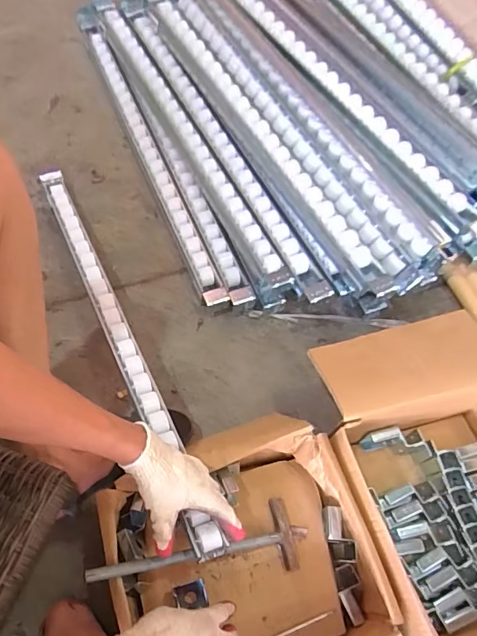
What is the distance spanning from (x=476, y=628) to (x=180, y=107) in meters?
1.074

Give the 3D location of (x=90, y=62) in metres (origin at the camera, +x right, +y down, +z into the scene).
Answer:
(-0.385, -0.594, 1.260)

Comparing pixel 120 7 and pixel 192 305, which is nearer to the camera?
pixel 192 305

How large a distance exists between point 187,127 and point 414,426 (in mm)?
729

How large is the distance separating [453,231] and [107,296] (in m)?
0.632

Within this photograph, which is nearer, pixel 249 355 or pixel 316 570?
pixel 316 570

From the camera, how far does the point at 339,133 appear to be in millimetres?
1018

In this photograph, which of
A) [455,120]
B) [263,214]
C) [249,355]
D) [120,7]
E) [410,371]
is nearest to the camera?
[410,371]

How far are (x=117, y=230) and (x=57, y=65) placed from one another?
22.49 inches

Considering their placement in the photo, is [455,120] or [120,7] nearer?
[455,120]

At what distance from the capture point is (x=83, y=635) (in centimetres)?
45.4

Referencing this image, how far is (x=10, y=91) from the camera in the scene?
119.2 cm

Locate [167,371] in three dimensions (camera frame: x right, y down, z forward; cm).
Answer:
(-13.2, 10.3, 78.6)

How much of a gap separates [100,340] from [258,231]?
35.1 centimetres

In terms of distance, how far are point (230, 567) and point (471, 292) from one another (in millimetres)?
737

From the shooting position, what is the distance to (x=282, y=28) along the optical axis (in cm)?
115.6

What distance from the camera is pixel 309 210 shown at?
900 mm

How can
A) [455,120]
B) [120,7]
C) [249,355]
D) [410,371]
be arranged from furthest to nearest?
[120,7] → [455,120] → [249,355] → [410,371]

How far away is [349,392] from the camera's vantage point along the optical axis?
26.47 inches

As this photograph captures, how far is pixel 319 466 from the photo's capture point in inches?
25.18

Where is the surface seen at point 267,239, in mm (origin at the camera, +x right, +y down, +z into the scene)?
(41, -123, 893)

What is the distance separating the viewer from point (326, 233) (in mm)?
878

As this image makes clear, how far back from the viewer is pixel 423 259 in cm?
89.4
